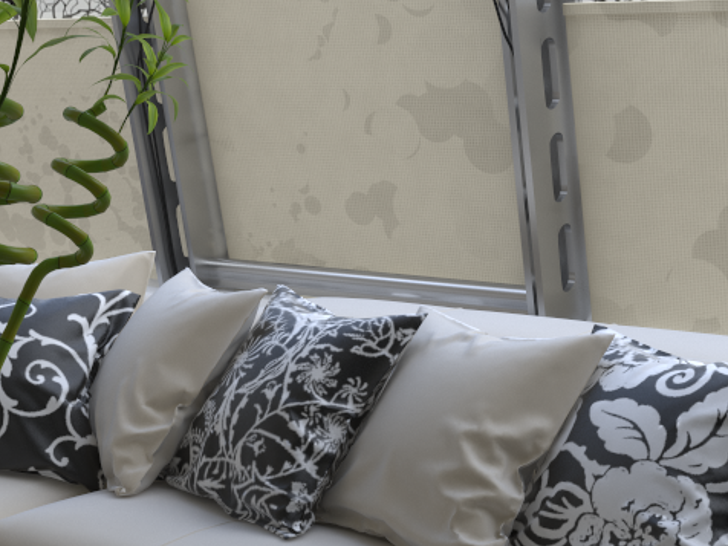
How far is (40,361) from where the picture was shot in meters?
3.29

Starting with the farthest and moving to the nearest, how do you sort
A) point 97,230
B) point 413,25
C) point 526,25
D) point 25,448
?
point 97,230, point 413,25, point 526,25, point 25,448

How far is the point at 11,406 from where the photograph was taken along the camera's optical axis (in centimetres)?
323

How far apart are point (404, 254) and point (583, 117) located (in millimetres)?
871

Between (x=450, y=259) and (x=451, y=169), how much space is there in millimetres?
324

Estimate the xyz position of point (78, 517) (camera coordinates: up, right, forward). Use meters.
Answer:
(-0.52, -0.60, 2.93)

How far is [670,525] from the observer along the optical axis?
94.8 inches

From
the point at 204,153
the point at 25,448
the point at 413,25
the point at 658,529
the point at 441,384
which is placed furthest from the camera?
the point at 204,153

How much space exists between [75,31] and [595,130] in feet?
6.97

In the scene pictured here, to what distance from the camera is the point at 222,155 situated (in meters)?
4.95

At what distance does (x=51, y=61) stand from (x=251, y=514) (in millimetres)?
2840

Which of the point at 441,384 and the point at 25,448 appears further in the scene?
the point at 25,448

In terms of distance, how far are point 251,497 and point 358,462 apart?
0.24 meters

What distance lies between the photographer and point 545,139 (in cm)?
407

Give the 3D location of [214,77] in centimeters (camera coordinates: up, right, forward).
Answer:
(70, -53, 484)

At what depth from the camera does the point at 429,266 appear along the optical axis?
4640 mm

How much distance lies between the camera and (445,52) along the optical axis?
430 centimetres

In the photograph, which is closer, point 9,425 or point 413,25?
point 9,425

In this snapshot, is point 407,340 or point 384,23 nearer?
point 407,340

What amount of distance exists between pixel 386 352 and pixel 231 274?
2144 mm

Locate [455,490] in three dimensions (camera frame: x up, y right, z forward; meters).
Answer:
(-0.42, 0.18, 2.65)

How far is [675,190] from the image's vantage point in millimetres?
4046

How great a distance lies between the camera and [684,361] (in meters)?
2.67
